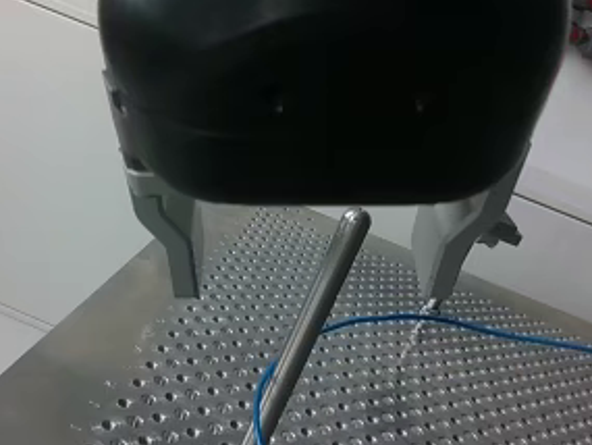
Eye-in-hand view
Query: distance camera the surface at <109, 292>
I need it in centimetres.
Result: The surface at <109, 292> sits about 42.5 centimetres away.
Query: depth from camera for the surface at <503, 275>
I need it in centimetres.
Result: Roughly 120.1 centimetres.
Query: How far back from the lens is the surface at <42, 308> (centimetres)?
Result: Maybe 141.2 centimetres.
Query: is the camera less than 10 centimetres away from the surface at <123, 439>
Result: no
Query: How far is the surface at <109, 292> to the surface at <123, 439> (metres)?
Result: roughly 0.139 metres
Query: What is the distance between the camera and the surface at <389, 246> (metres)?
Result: Around 0.729 metres.
